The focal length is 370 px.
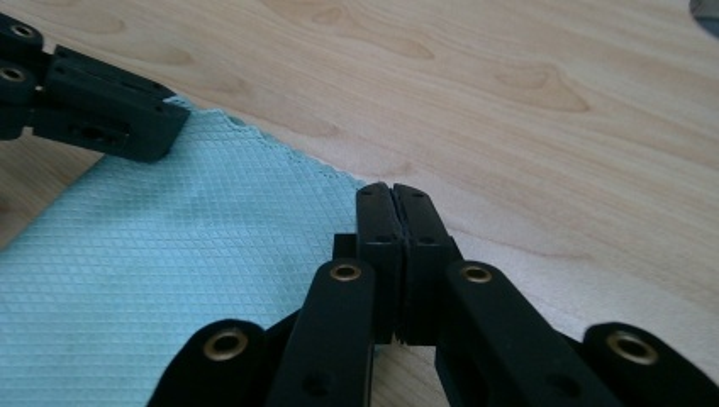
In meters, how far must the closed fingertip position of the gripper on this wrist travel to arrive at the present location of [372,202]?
0.022

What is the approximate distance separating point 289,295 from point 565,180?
10.3 centimetres

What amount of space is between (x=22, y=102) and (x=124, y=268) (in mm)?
52

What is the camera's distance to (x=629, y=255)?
117 mm

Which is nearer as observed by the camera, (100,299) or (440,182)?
(100,299)

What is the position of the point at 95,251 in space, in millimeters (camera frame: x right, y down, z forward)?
(-83, 15, 116)

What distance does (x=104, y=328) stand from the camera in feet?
0.369

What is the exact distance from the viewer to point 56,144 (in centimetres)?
15.2

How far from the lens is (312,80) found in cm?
16.2

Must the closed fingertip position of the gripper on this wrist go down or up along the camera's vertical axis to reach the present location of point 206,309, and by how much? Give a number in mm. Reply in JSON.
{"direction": "down", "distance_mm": 22}

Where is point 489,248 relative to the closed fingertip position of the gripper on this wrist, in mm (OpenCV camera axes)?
(34, 8, 8)

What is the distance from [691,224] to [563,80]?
0.071 metres

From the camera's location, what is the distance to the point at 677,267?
0.115 metres

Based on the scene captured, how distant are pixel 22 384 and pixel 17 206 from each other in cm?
6.9

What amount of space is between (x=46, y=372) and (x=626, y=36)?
25.2 centimetres

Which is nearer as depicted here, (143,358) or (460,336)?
(460,336)

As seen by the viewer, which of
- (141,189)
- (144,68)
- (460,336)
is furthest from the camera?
(144,68)

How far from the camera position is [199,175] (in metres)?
0.121

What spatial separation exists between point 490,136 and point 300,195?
0.254 feet

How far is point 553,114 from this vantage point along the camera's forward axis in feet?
0.478

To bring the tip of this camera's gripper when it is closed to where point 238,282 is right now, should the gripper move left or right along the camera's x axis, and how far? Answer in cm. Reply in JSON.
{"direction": "left", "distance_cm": 4.2}

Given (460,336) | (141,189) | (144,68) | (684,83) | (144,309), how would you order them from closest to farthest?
(460,336)
(144,309)
(141,189)
(684,83)
(144,68)

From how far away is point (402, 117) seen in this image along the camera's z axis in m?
0.149

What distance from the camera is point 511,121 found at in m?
0.145

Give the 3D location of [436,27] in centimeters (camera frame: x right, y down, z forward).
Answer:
(3.7, -8.3, 17.4)

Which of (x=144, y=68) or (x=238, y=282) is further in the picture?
(x=144, y=68)

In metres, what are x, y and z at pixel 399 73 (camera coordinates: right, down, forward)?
(0.018, -0.057, 0.161)
